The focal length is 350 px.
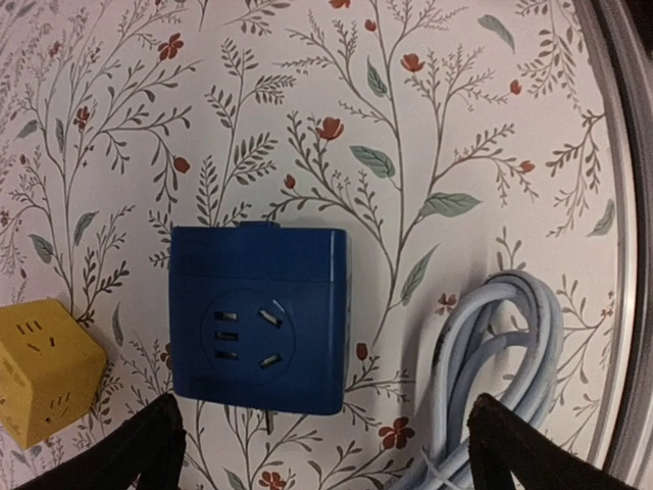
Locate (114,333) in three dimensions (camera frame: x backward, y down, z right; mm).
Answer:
(-172, 54, -120)

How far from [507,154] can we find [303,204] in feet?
0.34

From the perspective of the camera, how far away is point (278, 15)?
169 millimetres

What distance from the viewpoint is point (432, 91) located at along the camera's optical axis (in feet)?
0.52

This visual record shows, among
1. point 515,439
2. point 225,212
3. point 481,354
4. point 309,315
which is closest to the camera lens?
point 515,439

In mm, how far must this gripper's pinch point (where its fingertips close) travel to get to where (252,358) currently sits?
29

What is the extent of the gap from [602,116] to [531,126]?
0.177ft

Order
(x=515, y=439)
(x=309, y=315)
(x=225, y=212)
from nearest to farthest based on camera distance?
(x=515, y=439), (x=309, y=315), (x=225, y=212)

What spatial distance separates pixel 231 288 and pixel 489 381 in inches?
5.15

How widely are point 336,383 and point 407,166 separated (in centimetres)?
10.3

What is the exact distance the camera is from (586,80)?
0.486ft

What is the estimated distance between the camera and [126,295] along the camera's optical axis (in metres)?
0.17

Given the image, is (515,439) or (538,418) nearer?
(515,439)

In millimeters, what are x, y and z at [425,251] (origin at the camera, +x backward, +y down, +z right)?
(-155, 6, 47)

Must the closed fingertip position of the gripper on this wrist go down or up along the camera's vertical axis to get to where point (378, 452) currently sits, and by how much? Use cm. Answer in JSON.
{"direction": "down", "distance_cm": 5.5}

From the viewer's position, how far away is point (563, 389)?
0.14m

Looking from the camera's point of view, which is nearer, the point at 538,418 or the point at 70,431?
the point at 538,418

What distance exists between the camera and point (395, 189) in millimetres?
158

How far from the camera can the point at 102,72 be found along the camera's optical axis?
0.18 metres

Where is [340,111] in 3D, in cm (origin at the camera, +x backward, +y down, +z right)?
(-16.3, -6.3, 0.8)

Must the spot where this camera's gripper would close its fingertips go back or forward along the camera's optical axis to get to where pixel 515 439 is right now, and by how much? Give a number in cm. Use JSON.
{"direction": "back", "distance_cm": 2.7}

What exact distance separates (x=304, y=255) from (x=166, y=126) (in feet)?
0.42

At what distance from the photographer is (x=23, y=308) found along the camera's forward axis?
145 mm

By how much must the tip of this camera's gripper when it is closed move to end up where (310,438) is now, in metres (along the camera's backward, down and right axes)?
(-0.064, 0.048, -0.007)

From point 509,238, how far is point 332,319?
10.4 centimetres

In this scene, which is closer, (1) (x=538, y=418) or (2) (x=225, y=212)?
(1) (x=538, y=418)

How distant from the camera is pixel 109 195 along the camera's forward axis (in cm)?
17.6
